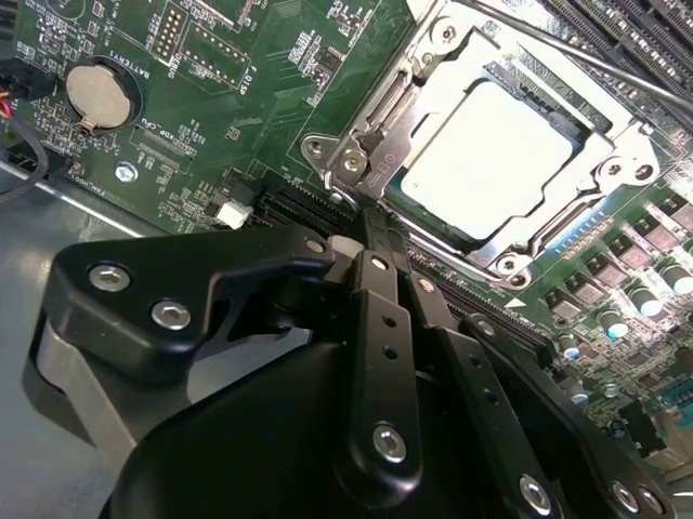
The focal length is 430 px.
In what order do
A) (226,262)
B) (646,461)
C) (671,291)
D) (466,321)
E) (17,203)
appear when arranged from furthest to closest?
(646,461) → (671,291) → (17,203) → (466,321) → (226,262)

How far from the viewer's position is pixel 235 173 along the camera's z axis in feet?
0.498

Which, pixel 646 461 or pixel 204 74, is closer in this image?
pixel 204 74

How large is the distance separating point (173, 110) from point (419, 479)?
0.131 m

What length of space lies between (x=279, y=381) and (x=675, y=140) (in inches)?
5.63

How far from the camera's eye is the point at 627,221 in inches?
5.95

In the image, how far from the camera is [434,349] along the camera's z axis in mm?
98

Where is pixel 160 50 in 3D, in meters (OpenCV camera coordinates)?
(-0.056, -0.064, 0.130)

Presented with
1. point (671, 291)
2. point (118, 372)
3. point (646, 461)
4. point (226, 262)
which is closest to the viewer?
point (118, 372)

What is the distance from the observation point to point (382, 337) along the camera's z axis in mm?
86

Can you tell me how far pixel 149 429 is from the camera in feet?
0.206

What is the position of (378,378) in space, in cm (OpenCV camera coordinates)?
(0.6, 2.1, 7.4)

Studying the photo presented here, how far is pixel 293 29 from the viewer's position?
0.125 meters

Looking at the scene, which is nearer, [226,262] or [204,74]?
[226,262]

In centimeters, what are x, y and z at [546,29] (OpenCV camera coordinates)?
(5.6, -6.4, 11.9)

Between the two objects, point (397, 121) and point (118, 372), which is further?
point (397, 121)

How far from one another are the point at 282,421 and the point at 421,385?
3.4 cm

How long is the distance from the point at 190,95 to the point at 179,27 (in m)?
0.020

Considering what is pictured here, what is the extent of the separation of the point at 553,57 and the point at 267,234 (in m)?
0.096

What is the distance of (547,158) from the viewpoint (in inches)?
5.25

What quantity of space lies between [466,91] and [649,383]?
165 mm

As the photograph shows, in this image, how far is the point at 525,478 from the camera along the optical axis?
0.067 m

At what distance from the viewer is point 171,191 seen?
0.517 ft
